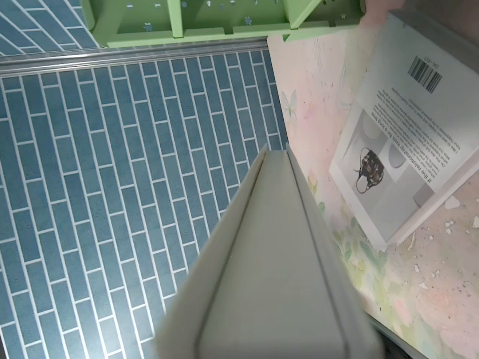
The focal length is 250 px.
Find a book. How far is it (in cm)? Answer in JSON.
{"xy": [443, 103], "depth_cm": 24.3}
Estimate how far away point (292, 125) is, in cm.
70.5
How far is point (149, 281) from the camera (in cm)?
69.5
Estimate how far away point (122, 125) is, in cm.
68.9
